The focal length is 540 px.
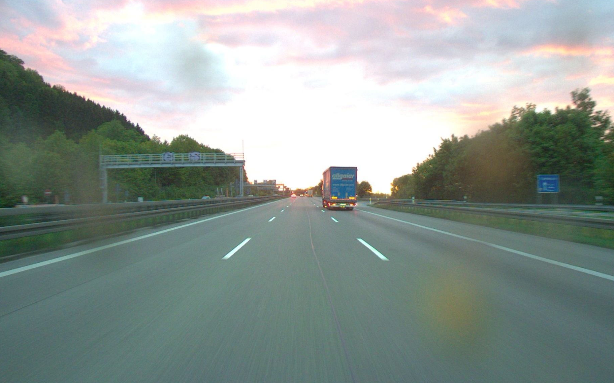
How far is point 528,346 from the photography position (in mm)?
5532

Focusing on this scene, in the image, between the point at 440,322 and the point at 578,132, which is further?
the point at 578,132

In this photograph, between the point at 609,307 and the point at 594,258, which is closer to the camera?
the point at 609,307

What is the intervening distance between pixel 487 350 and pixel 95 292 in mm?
5978

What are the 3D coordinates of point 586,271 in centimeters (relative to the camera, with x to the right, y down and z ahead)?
(570, 156, 1102)

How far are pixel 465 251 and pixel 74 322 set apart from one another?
1082 cm

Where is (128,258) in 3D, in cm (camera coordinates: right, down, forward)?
(-427, 153, 1309)

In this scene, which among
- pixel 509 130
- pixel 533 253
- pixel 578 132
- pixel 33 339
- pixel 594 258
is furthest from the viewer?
pixel 509 130

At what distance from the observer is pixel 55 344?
18.1 feet

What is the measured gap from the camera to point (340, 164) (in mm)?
50788

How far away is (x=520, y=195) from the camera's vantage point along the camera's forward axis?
2541 inches

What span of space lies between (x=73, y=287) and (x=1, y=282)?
159cm

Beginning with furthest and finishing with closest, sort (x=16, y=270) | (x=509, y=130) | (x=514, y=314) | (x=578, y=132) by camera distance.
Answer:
(x=509, y=130) > (x=578, y=132) > (x=16, y=270) > (x=514, y=314)

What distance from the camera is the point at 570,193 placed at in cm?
5751

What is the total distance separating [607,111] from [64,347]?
71.8m

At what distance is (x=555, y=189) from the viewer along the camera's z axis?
55.6 metres

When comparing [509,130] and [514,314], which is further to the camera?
[509,130]

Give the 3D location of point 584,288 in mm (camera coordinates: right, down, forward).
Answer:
(4634, 1538, 9018)

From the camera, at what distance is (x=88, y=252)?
14294mm

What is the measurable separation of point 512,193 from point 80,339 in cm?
6595

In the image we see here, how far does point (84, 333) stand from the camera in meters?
5.97

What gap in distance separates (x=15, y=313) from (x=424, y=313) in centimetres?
524

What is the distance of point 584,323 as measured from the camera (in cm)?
654
